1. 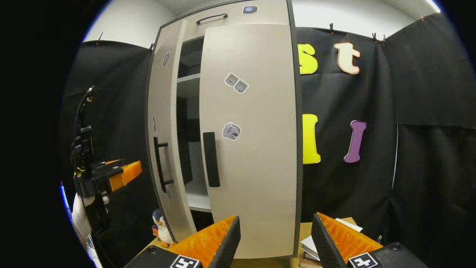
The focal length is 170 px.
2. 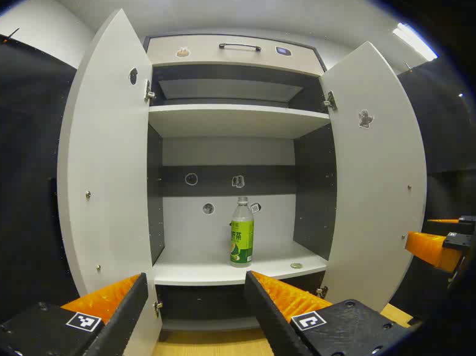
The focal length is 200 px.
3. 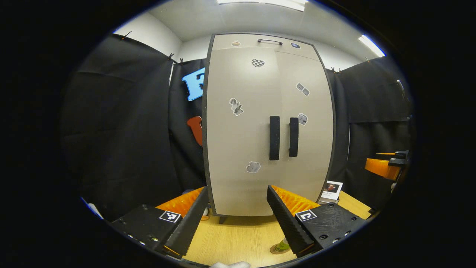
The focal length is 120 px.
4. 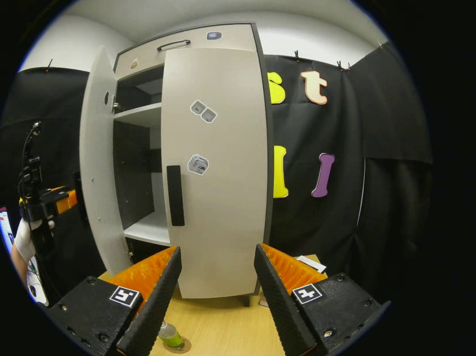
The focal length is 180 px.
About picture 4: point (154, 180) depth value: 68.3 cm
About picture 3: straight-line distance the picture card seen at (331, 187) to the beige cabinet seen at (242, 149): 71.2 cm
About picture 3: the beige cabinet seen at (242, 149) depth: 38.2 cm
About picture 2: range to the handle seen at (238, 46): 40.1 cm
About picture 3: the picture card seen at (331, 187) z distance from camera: 55.1 cm
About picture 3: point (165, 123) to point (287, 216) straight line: 101.2 cm
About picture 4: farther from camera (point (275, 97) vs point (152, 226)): Point (275, 97)
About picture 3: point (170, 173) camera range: 87.0 cm
